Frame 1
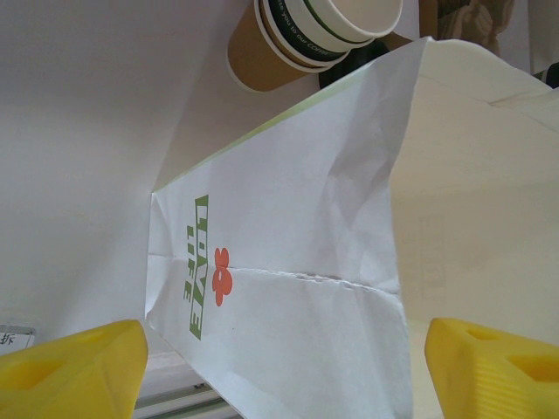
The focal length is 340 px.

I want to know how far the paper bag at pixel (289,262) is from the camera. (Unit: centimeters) about 11.2 centimetres
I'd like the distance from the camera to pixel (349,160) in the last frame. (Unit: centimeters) about 8.9 centimetres
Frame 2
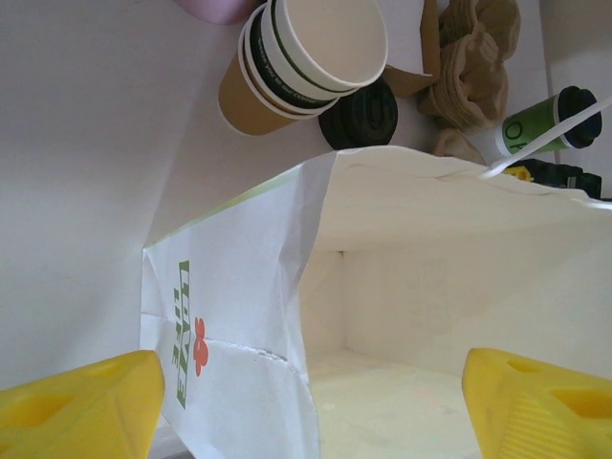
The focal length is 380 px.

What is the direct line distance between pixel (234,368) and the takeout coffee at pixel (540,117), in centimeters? about 58.0 centimetres
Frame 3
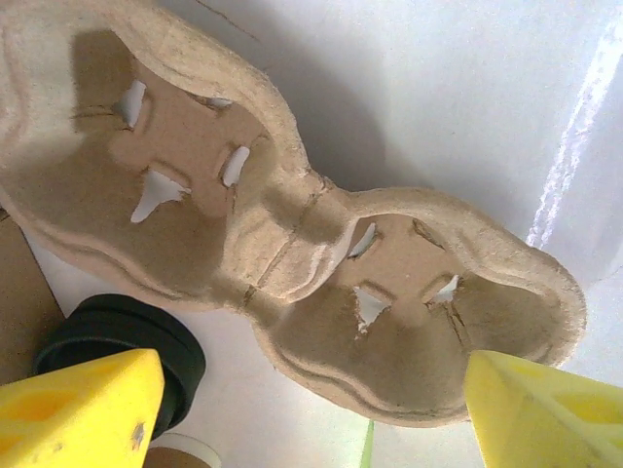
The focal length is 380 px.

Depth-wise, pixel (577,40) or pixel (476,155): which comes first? pixel (577,40)
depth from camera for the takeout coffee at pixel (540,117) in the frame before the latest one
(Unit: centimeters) about 53.7 centimetres
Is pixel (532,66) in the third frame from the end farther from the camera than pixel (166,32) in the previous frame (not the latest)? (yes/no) yes
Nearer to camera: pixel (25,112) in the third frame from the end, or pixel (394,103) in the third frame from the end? pixel (394,103) in the third frame from the end
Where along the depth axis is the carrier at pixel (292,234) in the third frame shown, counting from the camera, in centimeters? about 12.3 centimetres
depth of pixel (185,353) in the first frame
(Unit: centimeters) about 18.7 centimetres
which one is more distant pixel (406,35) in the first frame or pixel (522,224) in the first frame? pixel (406,35) in the first frame
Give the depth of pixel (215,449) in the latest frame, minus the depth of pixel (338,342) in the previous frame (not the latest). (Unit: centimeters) -10.2 centimetres
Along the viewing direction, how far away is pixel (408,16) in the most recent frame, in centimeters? about 12.2 centimetres
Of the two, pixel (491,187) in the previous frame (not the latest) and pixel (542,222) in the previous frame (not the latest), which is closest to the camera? pixel (491,187) in the previous frame (not the latest)
